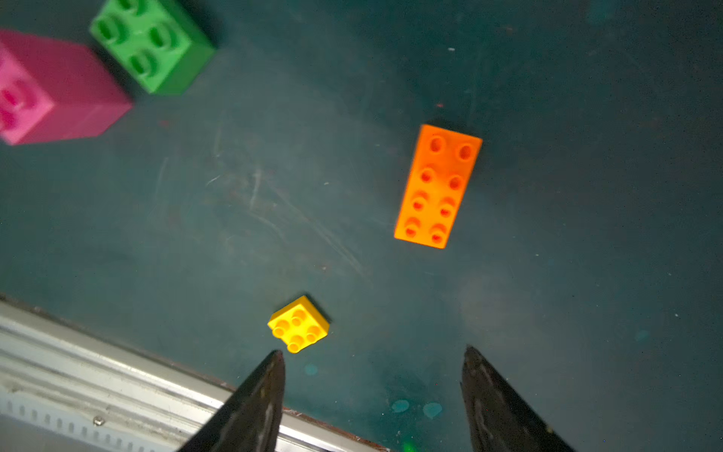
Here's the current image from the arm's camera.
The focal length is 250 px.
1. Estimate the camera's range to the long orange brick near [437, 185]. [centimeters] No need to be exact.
14 cm
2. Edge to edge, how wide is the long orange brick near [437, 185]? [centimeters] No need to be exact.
3 cm
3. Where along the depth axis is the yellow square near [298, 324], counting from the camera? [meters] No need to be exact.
0.18 m
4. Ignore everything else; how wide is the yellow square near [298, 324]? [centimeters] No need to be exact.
4 cm
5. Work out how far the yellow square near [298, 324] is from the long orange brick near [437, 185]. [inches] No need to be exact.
5 in
